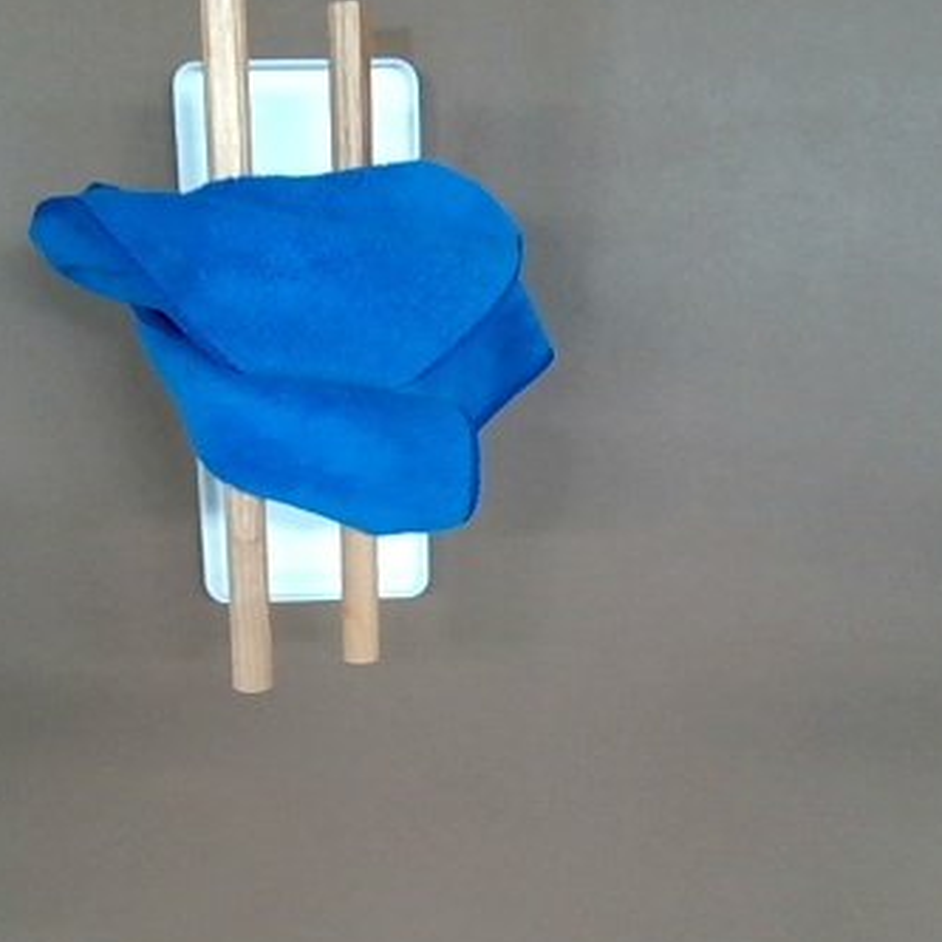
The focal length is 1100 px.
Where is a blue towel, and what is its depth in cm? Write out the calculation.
Pixel: (338, 321)
Opposite edges: (283, 180), (306, 507)
Size in pixels = sqrt((306 - 283)^2 + (507 - 180)^2) = 328 px
True size ≈ 11.0 cm
Depth = focal length * true size / size in pixels = 1100 * 11.0 / 328 = 36.9 cm
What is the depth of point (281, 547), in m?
0.515
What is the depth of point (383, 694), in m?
0.542
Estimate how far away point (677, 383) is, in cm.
51.3
